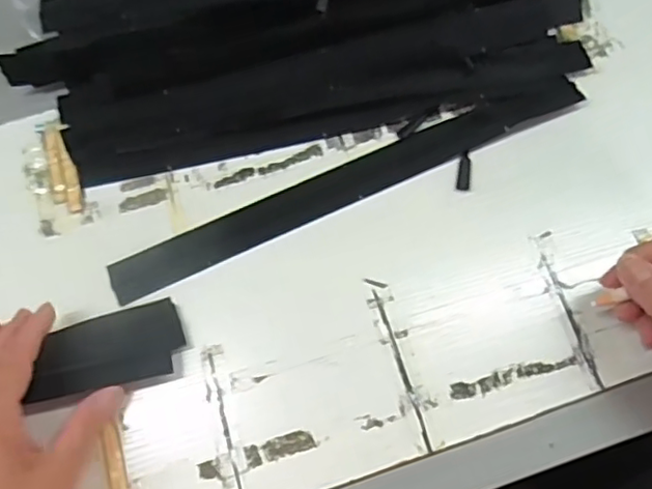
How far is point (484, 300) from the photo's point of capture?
416 millimetres

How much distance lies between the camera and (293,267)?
42.3cm

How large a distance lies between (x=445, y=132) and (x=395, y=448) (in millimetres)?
222

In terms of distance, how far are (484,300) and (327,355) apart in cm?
10.9

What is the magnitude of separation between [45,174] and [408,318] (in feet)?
0.904

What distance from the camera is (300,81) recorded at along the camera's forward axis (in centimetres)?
45.7

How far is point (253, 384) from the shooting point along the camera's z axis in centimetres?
40.0

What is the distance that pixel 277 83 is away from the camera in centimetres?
45.8

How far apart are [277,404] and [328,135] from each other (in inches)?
7.59

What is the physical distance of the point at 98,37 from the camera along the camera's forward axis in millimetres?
473

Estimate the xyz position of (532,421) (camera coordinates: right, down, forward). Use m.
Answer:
(0.127, 0.108, 0.391)

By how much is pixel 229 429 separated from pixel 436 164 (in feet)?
0.751

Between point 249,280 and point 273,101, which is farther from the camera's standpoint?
point 273,101

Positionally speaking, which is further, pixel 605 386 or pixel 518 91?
pixel 518 91

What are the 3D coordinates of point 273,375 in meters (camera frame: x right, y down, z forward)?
(-0.033, 0.083, 0.402)

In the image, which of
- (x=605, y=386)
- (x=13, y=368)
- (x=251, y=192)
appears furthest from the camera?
(x=251, y=192)

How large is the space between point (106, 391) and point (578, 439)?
289mm

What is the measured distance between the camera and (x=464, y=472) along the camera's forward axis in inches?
15.09

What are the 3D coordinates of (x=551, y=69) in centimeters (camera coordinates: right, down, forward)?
(16.7, -12.9, 47.1)

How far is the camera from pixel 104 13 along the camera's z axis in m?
0.478

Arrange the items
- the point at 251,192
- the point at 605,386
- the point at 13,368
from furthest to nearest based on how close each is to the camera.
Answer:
the point at 251,192, the point at 605,386, the point at 13,368

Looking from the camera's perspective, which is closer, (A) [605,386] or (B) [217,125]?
(A) [605,386]

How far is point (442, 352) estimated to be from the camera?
0.404 metres
